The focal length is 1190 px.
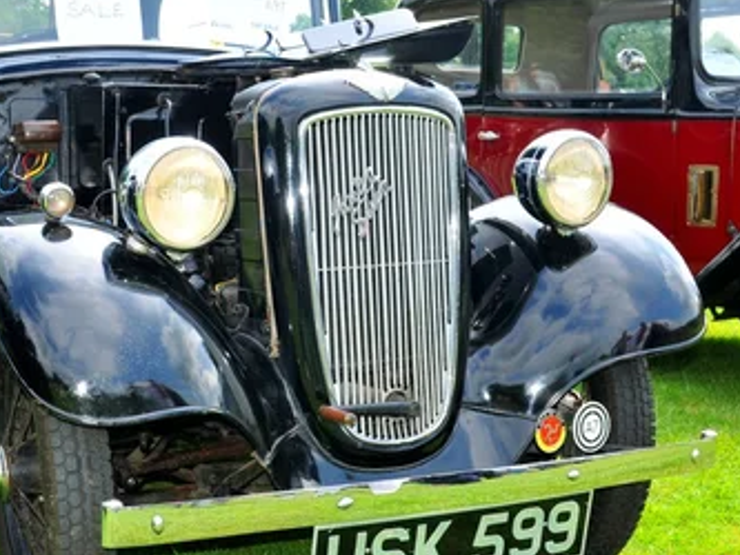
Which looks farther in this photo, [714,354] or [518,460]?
[714,354]

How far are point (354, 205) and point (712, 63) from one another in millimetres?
3588

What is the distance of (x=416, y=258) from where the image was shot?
8.95 ft

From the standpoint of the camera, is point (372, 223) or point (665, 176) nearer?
point (372, 223)

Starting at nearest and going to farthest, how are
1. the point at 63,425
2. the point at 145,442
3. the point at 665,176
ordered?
the point at 63,425 → the point at 145,442 → the point at 665,176

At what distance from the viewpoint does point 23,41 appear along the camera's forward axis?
11.4 feet

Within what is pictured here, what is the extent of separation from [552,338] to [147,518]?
1112 mm

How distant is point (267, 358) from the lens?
266 cm

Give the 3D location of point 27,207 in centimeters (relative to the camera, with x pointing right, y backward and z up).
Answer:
(-97, -335, 20)

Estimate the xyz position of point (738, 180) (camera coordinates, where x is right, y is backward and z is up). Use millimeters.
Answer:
(1723, -5616, 452)

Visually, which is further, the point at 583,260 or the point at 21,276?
the point at 583,260

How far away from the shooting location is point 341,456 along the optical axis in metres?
2.60

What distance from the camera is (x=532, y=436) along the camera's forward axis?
281 cm

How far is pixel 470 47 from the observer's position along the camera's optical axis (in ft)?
21.2

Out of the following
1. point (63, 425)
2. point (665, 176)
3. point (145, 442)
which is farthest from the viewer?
point (665, 176)

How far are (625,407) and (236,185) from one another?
3.72ft

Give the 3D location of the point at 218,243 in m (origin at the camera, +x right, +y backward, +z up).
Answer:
(-0.38, -2.96, 0.09)

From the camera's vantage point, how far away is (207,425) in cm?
273

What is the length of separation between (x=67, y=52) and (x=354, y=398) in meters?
1.52

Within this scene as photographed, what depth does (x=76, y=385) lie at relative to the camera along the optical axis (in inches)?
92.9

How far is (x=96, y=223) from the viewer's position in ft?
9.40

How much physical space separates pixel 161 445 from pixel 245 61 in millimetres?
998

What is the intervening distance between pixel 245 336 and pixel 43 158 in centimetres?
99
